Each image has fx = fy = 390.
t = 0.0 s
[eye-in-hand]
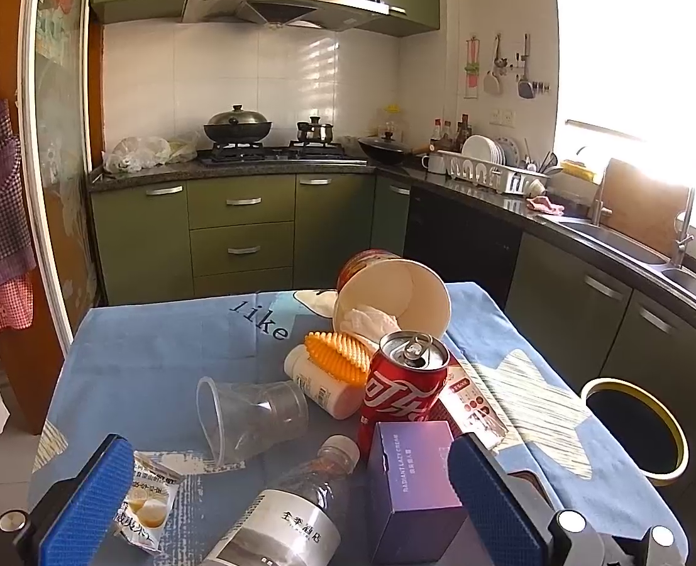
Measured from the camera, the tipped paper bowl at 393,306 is 434 mm away.
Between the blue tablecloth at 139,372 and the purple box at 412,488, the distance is 326 mm.
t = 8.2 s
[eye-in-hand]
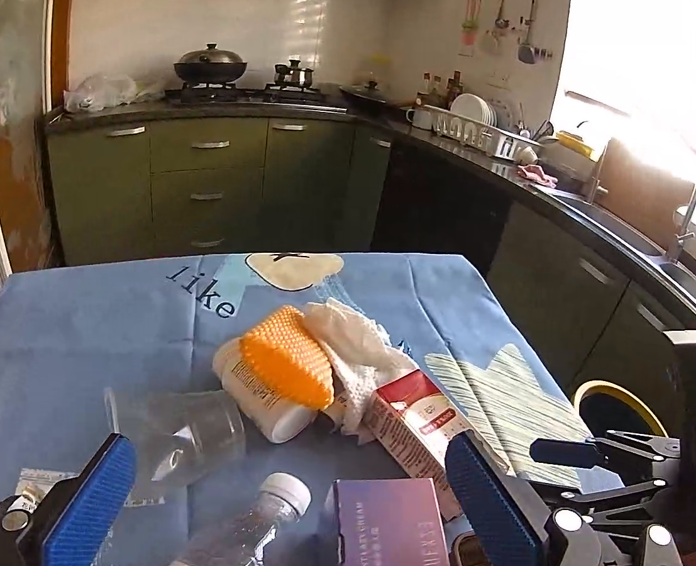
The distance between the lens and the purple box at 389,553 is 143 mm.
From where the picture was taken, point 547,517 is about 67 mm away.
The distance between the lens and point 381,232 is 1558 mm.
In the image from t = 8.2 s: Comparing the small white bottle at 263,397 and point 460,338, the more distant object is point 460,338.
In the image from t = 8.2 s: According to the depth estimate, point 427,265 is 525 mm from the camera.
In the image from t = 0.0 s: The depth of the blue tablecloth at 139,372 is 380 mm.
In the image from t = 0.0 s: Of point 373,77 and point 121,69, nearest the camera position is point 121,69.
